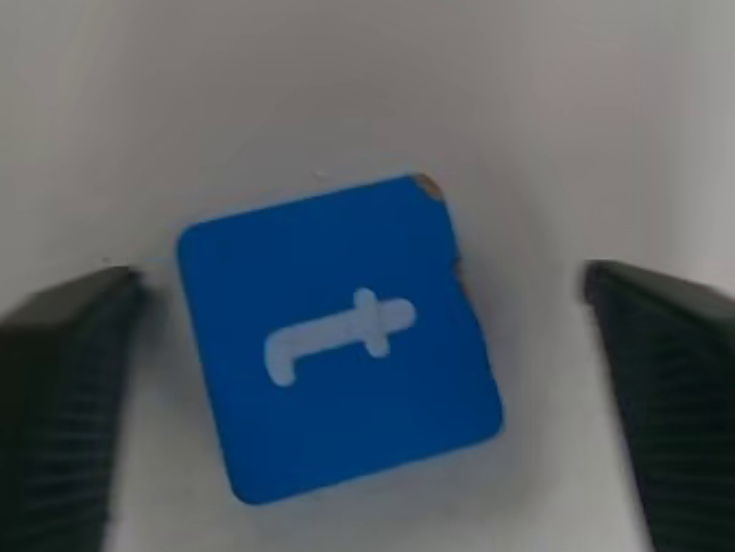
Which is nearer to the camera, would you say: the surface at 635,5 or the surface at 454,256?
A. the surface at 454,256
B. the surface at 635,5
A
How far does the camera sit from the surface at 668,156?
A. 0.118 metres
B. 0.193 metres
A
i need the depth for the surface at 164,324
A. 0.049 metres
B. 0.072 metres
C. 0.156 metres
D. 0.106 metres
D
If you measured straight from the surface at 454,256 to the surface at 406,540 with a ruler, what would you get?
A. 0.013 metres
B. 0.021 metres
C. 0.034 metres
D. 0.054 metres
C
